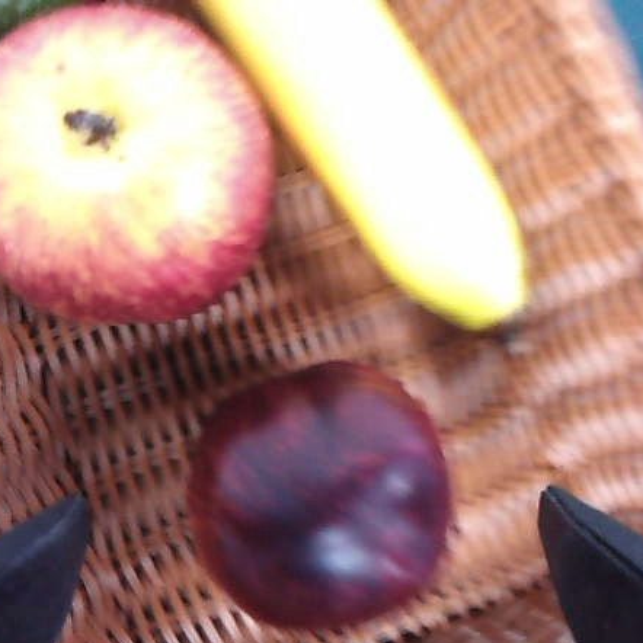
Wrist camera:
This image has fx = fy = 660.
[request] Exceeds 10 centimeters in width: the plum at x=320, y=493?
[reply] No.
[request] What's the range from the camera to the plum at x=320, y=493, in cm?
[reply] Roughly 12.5 centimeters from the viewpoint.
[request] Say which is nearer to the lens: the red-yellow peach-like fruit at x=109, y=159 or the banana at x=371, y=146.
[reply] The red-yellow peach-like fruit is closest.
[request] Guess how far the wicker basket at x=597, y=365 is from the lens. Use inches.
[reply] Depth: 6.7 inches.
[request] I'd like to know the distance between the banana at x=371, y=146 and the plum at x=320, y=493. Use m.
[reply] About 0.084 meters, straight-line.
